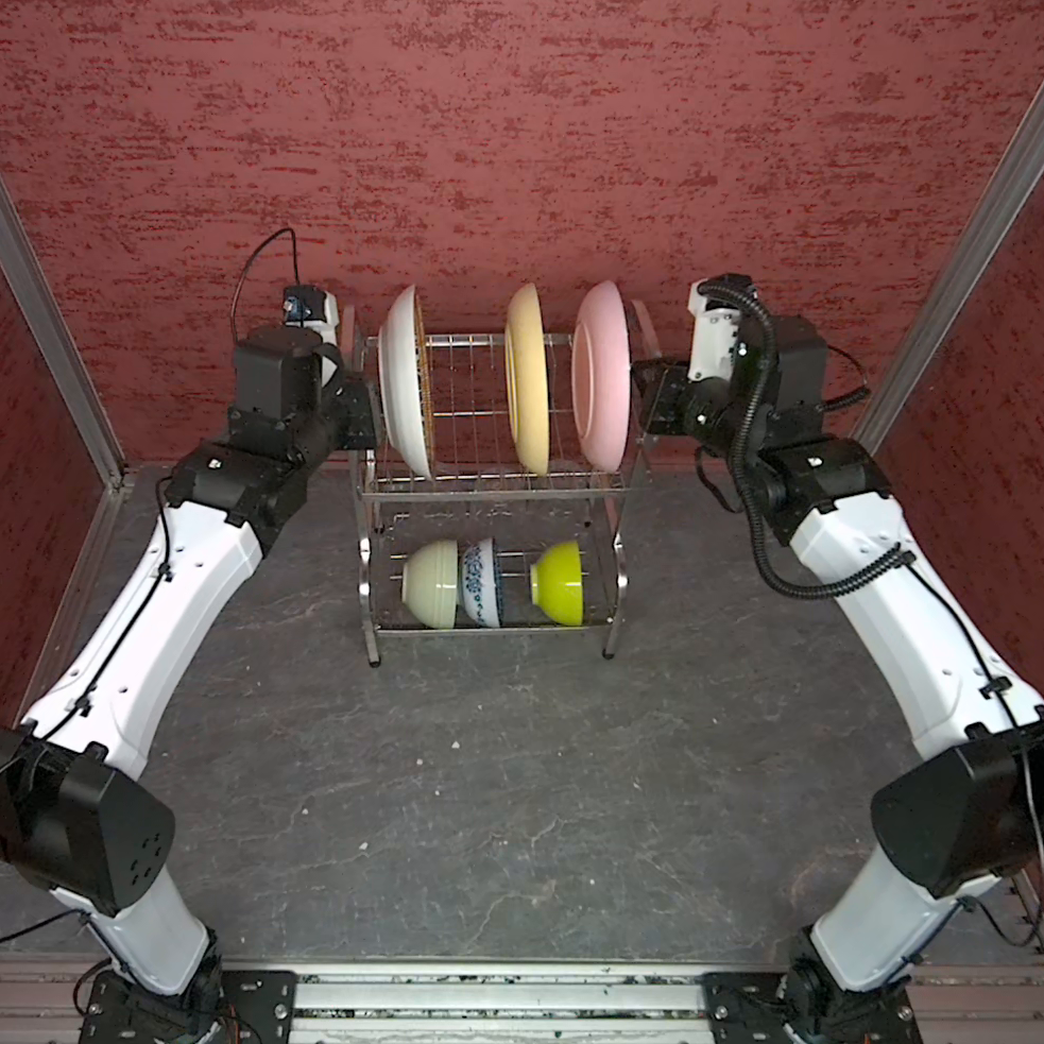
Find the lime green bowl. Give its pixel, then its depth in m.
(558, 577), 0.935 m
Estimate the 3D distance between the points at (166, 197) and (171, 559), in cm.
60.8
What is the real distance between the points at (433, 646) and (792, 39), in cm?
79.0
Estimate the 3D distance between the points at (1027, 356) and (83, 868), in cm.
107.5
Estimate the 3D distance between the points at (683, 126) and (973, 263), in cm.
43.5
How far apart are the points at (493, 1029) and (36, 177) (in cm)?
106.3
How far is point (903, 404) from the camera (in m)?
1.14
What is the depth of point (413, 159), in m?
0.88
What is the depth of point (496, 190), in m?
0.91
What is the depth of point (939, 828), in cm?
47.0
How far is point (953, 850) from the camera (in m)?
0.46
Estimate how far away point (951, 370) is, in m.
1.03
